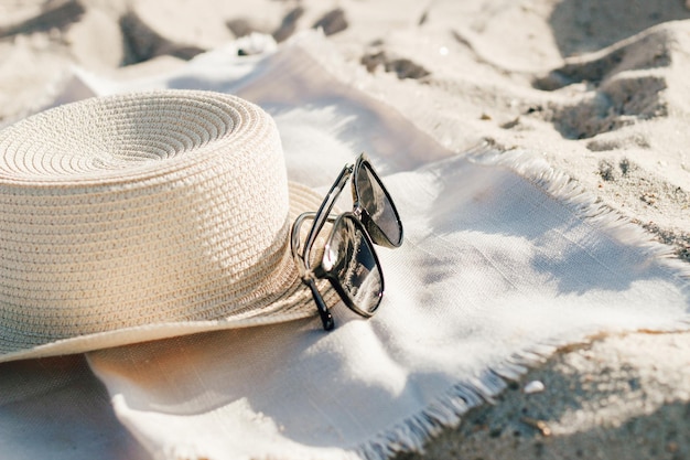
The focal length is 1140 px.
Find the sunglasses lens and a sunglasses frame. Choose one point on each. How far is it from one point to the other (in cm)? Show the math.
Sunglasses lens: at (355, 266), depth ≈ 64.9 cm
Sunglasses frame: at (336, 220), depth ≈ 64.0 cm
Gap in the image plane ≈ 2.8 cm
Depth gap = 64.9 - 64.0 = 0.9 cm
Total distance = √(gap in the image plane² + depth gap²) = √(2.8² + 0.9²) = 2.9 cm
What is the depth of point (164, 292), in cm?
63.1
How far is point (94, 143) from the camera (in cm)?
72.6
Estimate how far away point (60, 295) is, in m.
0.630
